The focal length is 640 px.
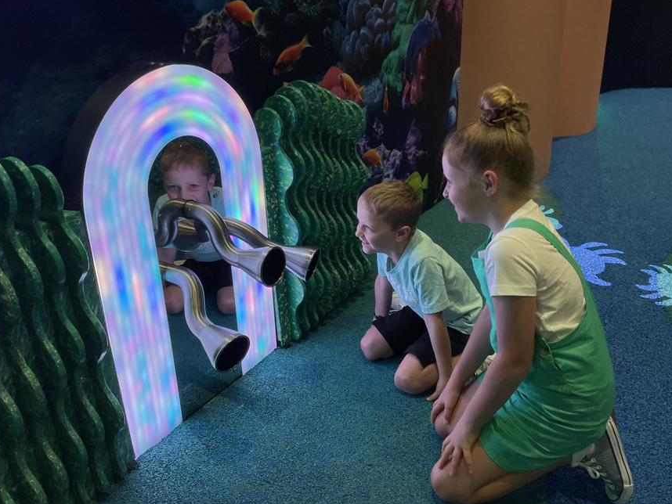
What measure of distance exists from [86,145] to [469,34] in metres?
2.71

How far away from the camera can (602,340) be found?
58.4 inches

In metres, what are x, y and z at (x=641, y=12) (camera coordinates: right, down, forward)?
(3.37, -2.64, 6.92)

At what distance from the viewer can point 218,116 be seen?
1.72 meters

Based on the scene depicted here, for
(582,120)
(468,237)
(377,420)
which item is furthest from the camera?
(582,120)

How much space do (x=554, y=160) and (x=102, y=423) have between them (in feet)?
12.4

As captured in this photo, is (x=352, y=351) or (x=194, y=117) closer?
(x=194, y=117)

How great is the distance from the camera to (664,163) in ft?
14.0

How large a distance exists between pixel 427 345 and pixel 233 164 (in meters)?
0.80

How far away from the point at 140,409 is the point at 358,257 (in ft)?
3.61

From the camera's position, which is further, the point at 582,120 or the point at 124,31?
the point at 582,120

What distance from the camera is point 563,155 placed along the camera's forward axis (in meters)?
4.60

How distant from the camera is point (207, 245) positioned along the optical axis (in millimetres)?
1738

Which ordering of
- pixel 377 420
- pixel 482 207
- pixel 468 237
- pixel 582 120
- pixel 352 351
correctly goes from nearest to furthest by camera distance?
1. pixel 482 207
2. pixel 377 420
3. pixel 352 351
4. pixel 468 237
5. pixel 582 120

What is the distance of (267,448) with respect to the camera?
172 cm

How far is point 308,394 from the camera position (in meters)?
1.93

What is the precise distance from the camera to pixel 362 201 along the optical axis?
6.14 feet

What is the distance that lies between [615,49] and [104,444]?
7.14 metres

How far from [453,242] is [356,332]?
0.99 meters

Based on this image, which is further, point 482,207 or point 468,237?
point 468,237

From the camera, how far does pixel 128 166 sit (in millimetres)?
1444

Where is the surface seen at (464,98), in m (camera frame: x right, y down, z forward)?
(0.75, -0.90, 3.69)

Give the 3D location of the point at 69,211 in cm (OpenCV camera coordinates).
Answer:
(-57, -9, 137)
